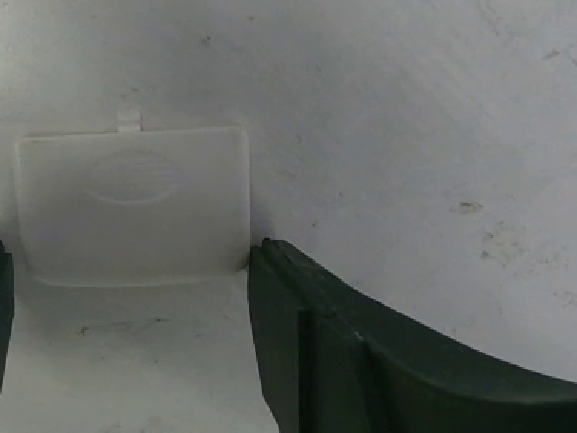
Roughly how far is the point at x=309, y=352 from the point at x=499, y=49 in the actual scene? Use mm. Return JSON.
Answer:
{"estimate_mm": 76}
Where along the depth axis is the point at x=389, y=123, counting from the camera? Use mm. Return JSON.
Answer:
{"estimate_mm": 146}
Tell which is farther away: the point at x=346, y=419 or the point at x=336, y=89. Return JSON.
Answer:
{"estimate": "point at x=336, y=89"}
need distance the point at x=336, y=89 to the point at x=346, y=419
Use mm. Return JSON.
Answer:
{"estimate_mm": 73}
